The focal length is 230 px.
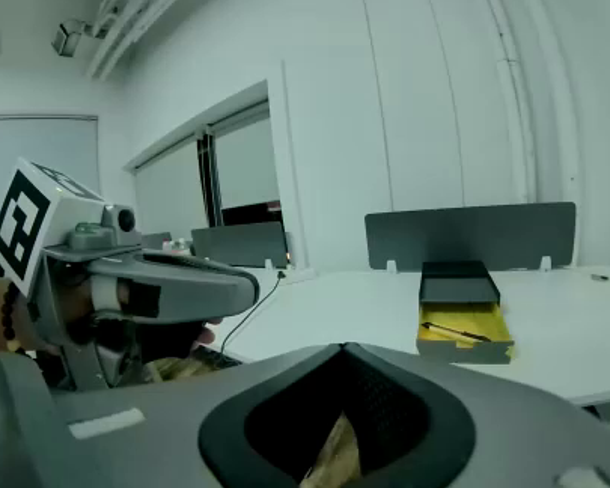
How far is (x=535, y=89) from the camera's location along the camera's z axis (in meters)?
0.50

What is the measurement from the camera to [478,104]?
647 mm

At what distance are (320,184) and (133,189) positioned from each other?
251.3 cm

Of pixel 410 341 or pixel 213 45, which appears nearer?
pixel 410 341

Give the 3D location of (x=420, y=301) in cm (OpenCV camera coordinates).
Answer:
(29.0, 15.1, 52.3)

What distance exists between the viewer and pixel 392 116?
0.84 metres

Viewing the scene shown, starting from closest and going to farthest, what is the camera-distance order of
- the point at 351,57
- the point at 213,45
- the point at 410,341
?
1. the point at 410,341
2. the point at 351,57
3. the point at 213,45

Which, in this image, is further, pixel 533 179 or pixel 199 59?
pixel 199 59

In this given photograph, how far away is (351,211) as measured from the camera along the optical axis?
1027mm

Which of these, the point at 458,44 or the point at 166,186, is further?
the point at 166,186

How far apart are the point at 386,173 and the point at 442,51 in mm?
593

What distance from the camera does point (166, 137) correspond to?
170.1 cm

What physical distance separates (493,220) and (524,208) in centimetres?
12.3

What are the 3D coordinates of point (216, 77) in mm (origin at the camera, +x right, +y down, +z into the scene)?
(-621, -1078, 1277)

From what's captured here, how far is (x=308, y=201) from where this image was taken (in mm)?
1127

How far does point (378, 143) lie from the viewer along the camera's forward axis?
0.89m

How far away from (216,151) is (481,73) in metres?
1.72

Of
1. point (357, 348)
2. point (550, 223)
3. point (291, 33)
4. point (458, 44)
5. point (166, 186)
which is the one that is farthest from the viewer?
point (166, 186)

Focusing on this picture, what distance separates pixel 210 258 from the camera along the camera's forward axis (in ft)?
4.92

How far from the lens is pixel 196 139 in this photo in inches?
65.69

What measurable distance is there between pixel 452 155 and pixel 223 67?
1.46m

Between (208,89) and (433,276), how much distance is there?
5.582ft

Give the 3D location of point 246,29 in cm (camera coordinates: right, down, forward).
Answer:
(-41.9, -132.0, 109.4)
